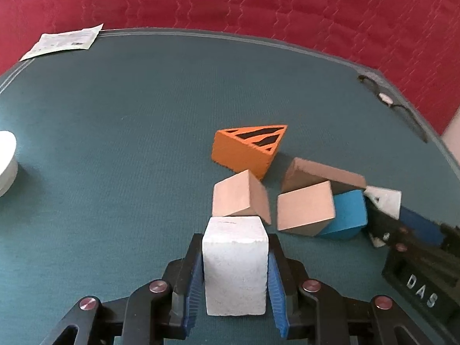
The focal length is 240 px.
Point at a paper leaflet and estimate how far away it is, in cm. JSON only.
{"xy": [63, 40], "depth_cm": 29.1}
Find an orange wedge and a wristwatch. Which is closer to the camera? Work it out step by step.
Orange wedge: at (248, 149), depth ≈ 16.2 cm
Wristwatch: at (389, 99), depth ≈ 35.8 cm
Depths: 16.2 < 35.8
Answer: orange wedge
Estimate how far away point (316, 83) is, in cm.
32.9
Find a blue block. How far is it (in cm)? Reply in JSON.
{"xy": [348, 214], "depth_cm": 15.3}
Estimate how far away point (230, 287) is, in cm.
10.9
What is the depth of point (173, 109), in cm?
21.9
